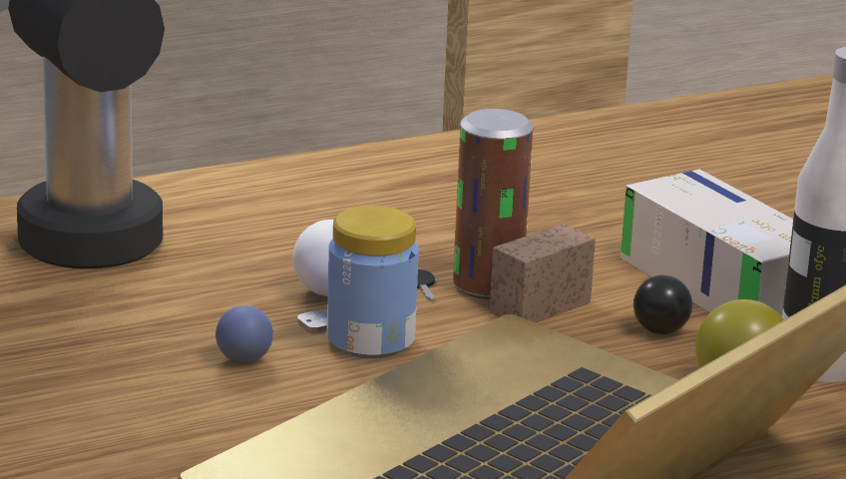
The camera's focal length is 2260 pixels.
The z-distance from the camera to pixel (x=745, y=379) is 1.3 m.
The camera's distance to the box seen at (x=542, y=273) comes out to 1.6 m.
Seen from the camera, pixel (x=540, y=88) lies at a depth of 2.8 m.
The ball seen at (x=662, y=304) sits 1.6 m from the camera.
